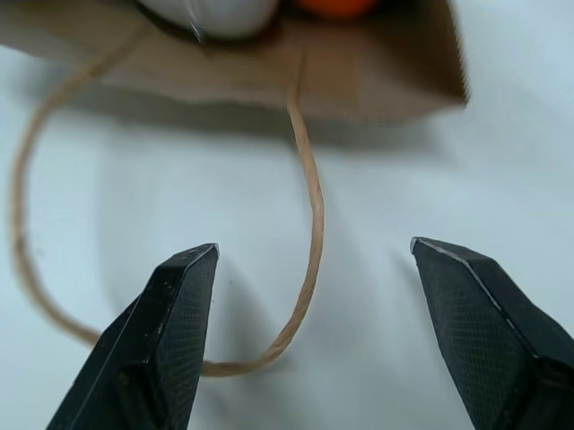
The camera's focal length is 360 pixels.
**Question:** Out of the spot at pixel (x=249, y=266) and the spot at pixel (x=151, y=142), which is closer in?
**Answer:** spot at pixel (x=249, y=266)

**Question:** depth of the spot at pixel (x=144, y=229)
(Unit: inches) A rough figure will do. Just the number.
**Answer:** 5

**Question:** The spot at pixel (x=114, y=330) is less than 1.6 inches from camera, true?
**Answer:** No

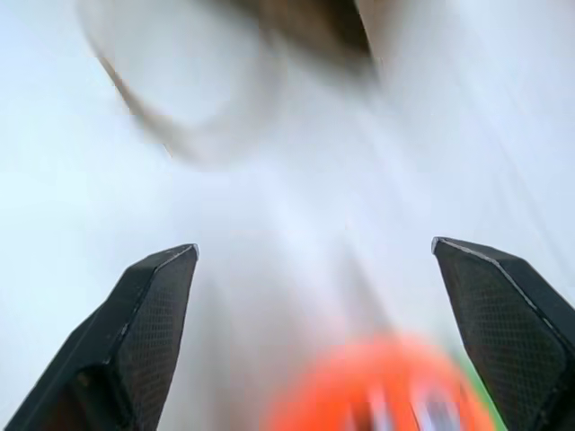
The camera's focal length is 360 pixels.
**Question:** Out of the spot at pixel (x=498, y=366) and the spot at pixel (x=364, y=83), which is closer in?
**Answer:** spot at pixel (x=498, y=366)

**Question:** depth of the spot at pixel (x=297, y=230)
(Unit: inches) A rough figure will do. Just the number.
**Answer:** 7

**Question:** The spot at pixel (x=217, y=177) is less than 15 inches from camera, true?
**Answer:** Yes

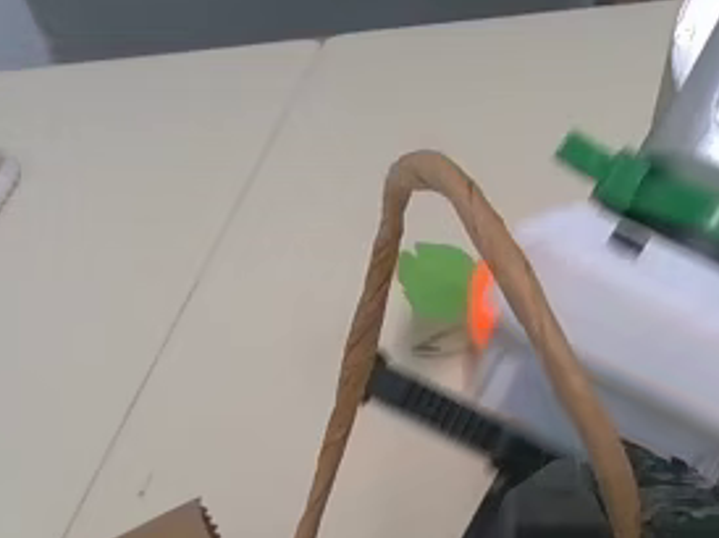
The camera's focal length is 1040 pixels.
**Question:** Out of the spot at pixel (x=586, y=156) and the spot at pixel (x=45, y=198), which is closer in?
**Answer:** spot at pixel (x=586, y=156)

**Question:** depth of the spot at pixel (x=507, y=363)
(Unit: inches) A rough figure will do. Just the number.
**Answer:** 6

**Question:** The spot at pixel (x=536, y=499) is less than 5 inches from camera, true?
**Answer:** Yes

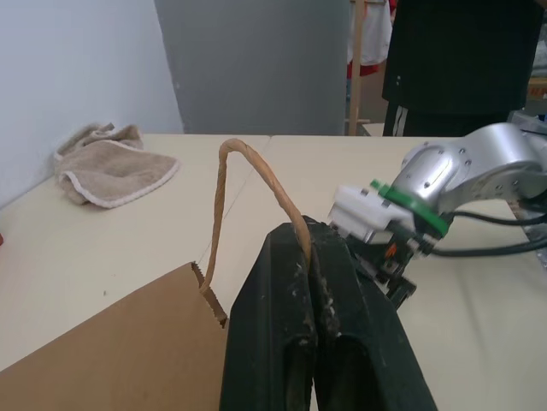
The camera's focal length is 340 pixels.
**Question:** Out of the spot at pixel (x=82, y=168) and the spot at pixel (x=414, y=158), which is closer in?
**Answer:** spot at pixel (x=414, y=158)

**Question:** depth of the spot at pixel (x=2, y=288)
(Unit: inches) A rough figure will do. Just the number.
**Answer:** 16

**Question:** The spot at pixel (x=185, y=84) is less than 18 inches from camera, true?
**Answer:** No

